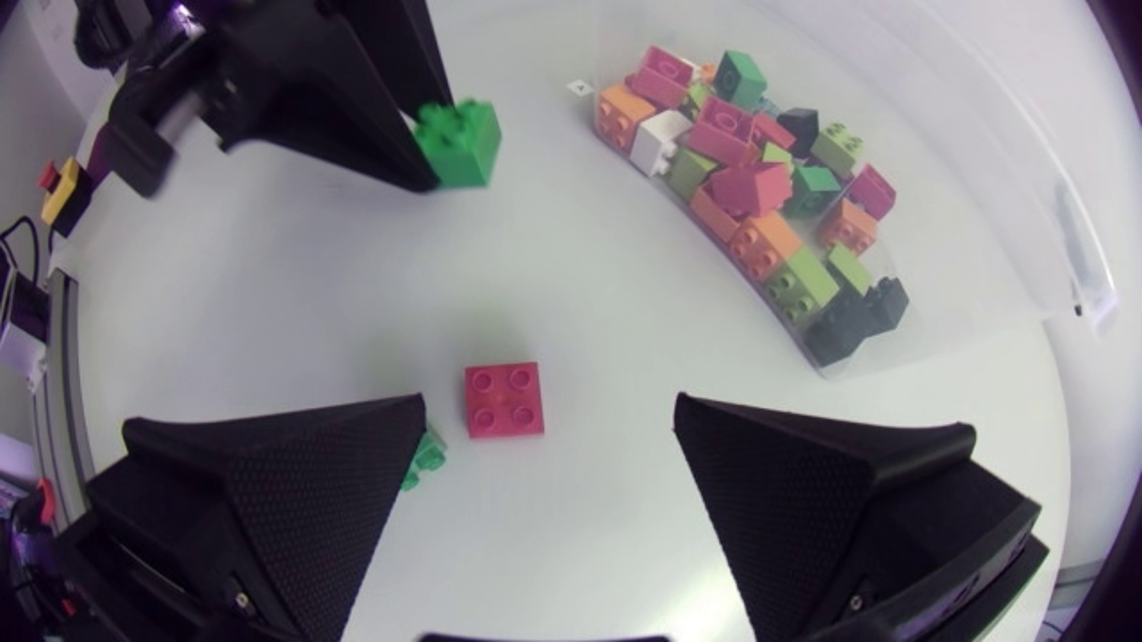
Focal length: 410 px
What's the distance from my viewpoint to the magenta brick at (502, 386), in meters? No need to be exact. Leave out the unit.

0.17

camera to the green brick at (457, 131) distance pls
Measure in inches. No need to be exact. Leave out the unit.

5

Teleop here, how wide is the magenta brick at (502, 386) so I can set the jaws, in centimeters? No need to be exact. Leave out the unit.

3

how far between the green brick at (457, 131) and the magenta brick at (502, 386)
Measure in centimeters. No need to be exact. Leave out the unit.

10

